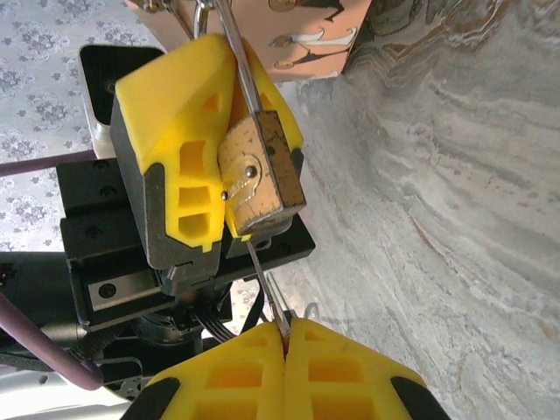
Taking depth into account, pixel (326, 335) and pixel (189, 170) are 5.2 cm apart.
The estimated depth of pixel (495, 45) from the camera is 9.7 cm.
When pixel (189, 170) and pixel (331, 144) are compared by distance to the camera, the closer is pixel (189, 170).
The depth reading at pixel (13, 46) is 55.7 cm.
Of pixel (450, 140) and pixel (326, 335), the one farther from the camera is pixel (450, 140).
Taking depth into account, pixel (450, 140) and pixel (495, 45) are 3.3 cm apart.
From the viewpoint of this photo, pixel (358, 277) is 22.0 cm away.
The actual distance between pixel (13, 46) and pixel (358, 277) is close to 67.1 cm.
